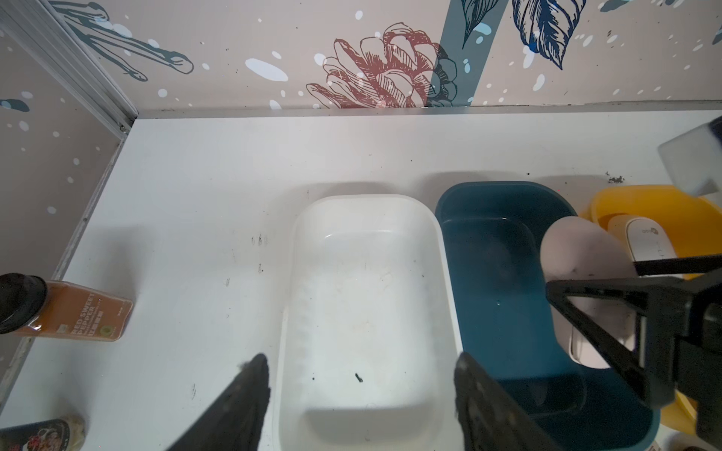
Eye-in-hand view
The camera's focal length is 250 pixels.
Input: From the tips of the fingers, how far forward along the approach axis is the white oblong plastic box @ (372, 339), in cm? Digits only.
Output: 13.6
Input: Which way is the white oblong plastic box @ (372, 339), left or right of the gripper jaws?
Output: right
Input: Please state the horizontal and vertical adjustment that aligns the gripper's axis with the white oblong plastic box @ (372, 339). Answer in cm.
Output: right by 1.5 and down by 15.2
